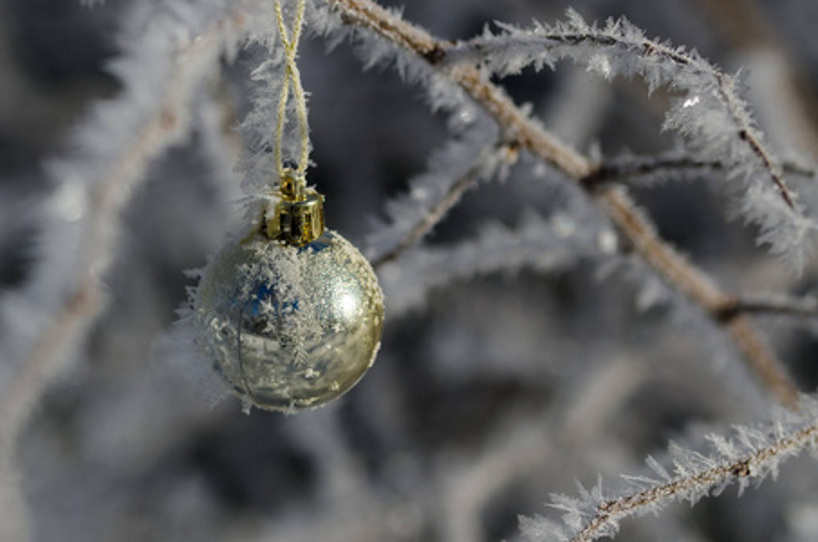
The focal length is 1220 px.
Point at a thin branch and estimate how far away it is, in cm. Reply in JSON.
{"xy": [650, 56], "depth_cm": 19.9}
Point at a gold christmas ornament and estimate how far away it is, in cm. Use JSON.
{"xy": [291, 309], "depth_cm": 20.7}
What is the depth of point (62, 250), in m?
0.28
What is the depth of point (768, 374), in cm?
30.7
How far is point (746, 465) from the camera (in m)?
0.20
